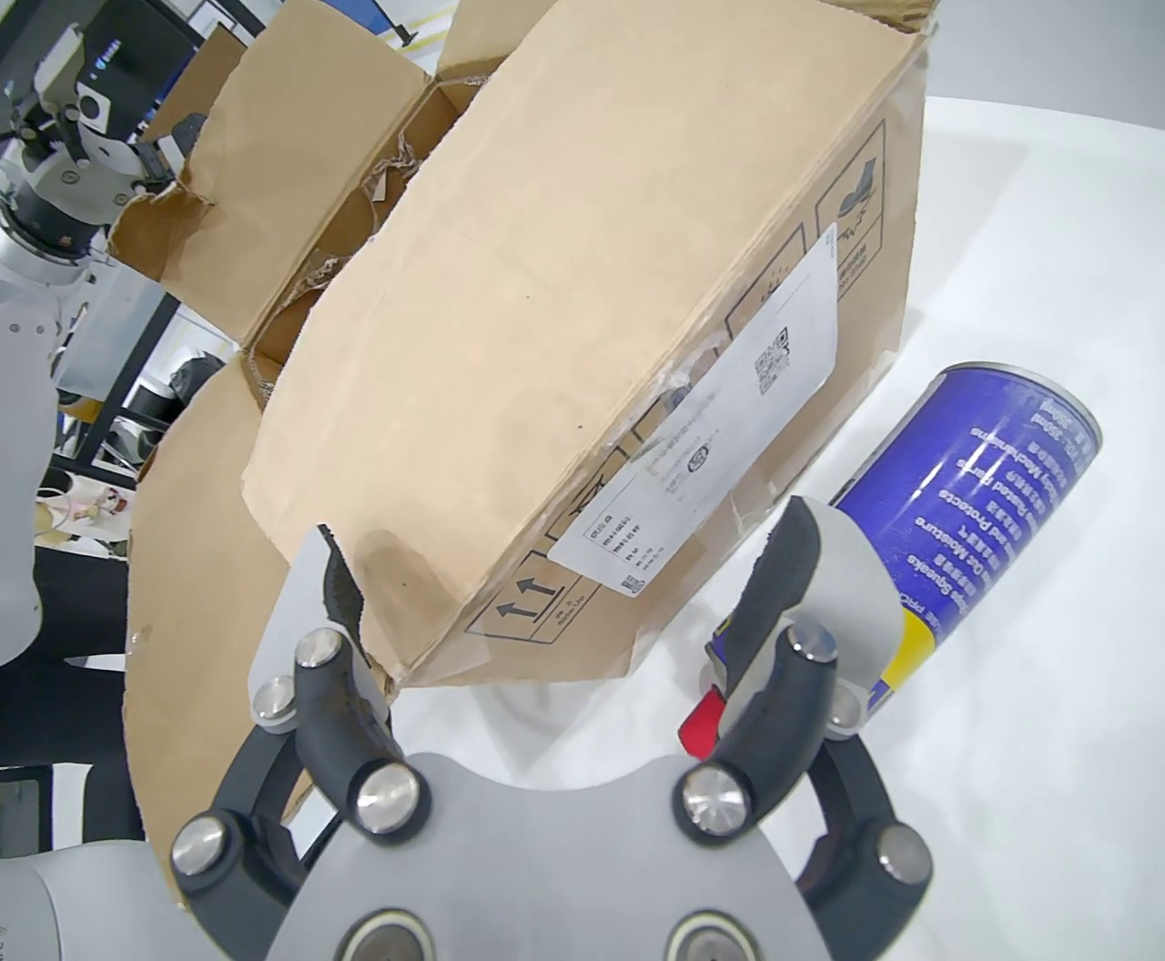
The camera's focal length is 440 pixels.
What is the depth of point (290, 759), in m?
0.076
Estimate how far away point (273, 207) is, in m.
0.287
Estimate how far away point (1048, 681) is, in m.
0.173
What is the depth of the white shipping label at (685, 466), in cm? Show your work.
Real size ≈ 13.9 cm
Edges: (589, 578), (837, 293)
Size in pixels = √((837 - 589)² + (578 - 293)²) = 378 px
Distance = focal length · real size / size in pixels = 440 · 13.9 / 378 = 16.2 cm
